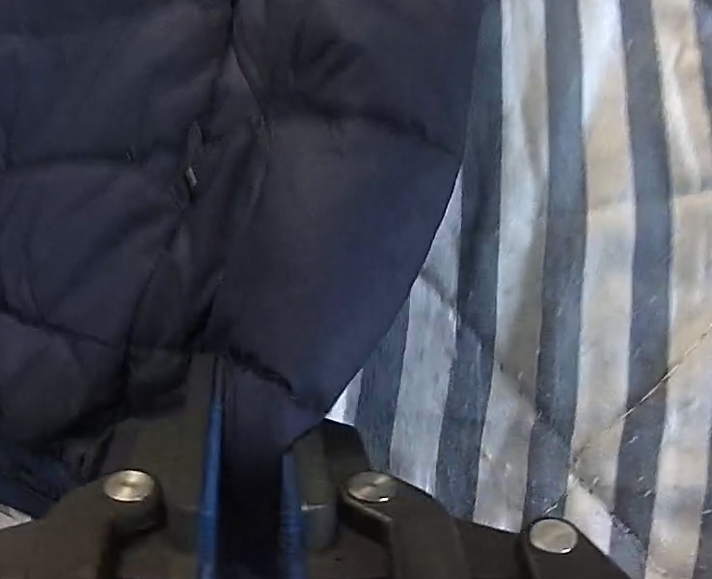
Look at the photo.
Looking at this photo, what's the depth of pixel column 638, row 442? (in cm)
Pixel column 638, row 442 sits about 11.6 centimeters away.
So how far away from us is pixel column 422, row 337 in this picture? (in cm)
Its depth is about 13.9 centimeters.
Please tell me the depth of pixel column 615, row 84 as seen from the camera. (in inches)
About 5.0 inches from the camera.
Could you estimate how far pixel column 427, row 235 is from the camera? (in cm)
12.7 centimeters from the camera.
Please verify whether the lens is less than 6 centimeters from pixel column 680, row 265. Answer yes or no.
No.
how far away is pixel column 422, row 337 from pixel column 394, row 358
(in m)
Roughly 0.008 meters.
